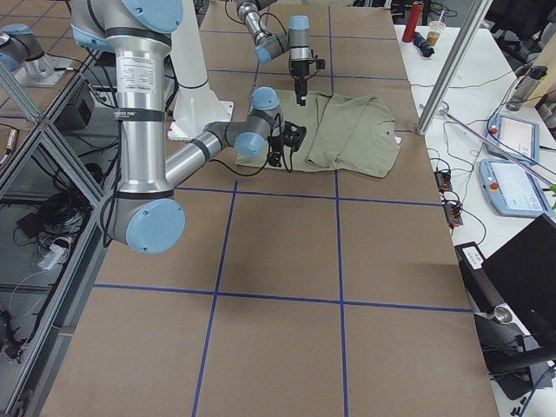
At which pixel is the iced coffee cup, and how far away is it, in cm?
(433, 31), 203.1 cm
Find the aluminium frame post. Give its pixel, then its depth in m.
(476, 15), 1.023 m
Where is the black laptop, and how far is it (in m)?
(517, 281), 0.896 m
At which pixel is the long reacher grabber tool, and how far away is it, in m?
(444, 111), 1.679 m
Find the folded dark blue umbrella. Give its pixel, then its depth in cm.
(420, 41), 203.3 cm
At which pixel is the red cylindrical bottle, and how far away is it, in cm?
(413, 19), 195.8 cm
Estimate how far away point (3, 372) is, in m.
1.530
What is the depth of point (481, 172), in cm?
141.1
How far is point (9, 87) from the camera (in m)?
1.370
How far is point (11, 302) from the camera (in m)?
1.717
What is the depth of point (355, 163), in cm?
131.9
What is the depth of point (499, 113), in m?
1.647
